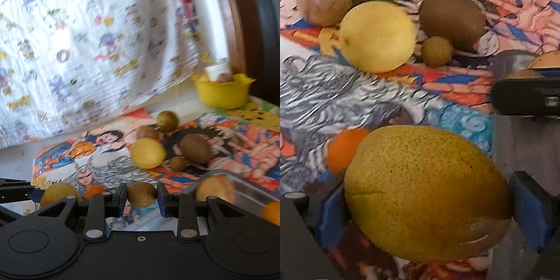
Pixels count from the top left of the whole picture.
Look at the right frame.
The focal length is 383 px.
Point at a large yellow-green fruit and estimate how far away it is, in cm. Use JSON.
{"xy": [425, 192], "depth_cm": 11.9}
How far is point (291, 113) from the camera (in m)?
0.227
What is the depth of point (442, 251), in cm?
12.2
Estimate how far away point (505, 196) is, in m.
0.130
